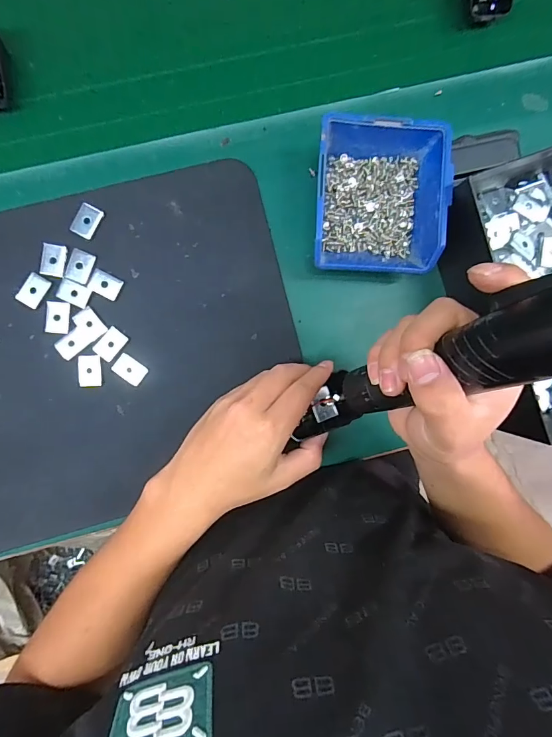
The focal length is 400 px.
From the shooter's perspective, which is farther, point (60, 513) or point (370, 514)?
point (60, 513)

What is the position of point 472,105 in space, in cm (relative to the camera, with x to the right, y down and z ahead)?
(19.4, -26.1, 40.0)

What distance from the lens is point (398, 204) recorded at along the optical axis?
386mm

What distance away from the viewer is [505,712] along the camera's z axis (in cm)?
16.8

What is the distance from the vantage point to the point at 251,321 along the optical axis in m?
0.391

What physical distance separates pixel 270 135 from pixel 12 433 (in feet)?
1.221

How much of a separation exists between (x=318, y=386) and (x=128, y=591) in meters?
0.205

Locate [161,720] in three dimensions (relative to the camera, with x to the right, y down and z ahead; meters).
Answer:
(-0.049, 0.149, 0.171)

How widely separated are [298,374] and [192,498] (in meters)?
0.120

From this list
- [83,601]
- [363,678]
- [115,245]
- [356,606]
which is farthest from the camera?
[115,245]

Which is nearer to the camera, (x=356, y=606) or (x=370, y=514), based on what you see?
(x=356, y=606)

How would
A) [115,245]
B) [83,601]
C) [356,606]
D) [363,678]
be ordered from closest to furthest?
1. [363,678]
2. [356,606]
3. [83,601]
4. [115,245]

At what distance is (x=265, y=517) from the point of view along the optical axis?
1.021 ft

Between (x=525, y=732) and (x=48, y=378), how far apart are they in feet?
1.311

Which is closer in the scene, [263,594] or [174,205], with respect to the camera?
[263,594]

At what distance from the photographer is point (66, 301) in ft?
1.213

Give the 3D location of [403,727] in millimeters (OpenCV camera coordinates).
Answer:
(53, 148, 167)

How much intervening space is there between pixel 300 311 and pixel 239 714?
0.306 metres

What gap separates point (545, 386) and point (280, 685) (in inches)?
14.39

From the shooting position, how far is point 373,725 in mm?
167

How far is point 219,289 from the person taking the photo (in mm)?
386

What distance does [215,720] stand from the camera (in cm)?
16.8

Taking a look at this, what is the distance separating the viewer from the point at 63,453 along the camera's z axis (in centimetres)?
38.1
